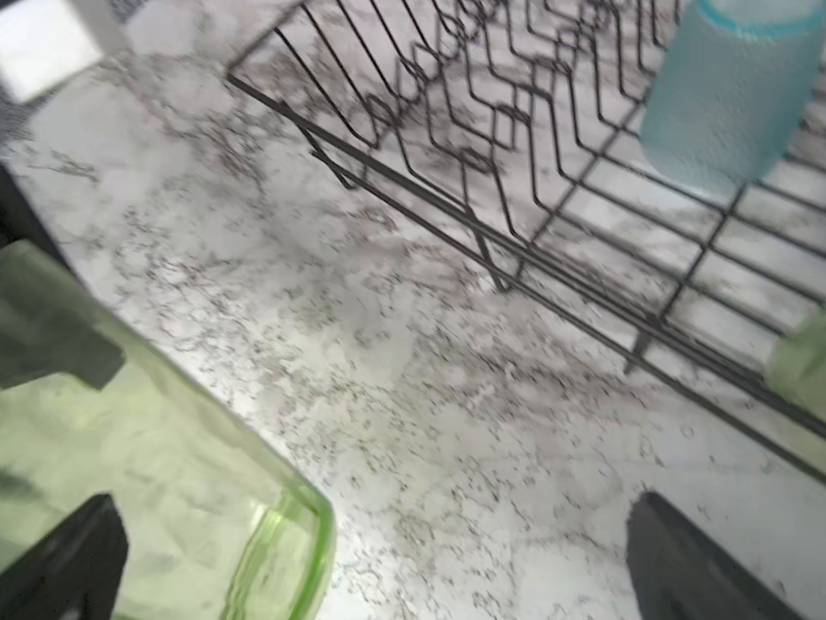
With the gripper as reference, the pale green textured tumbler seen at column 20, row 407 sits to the left.
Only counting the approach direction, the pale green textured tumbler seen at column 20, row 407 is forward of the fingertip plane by 3.5 centimeters.
